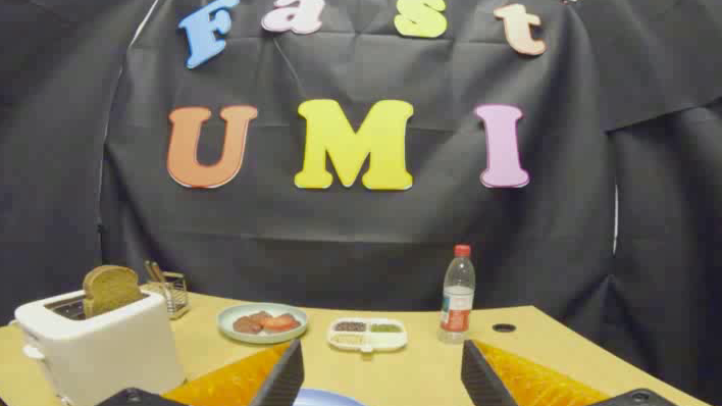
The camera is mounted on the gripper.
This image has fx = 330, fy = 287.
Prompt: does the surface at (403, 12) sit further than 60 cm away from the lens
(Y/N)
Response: Y.

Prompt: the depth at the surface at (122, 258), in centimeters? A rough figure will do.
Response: Maybe 91 cm.

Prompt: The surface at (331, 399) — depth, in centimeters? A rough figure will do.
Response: Roughly 35 cm.

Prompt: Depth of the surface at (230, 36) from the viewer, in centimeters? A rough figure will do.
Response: I'd estimate 99 cm.

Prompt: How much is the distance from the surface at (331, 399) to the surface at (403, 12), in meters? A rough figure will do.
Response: It comes to 1.26 m.

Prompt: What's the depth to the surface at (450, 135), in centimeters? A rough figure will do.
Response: Looks like 98 cm.

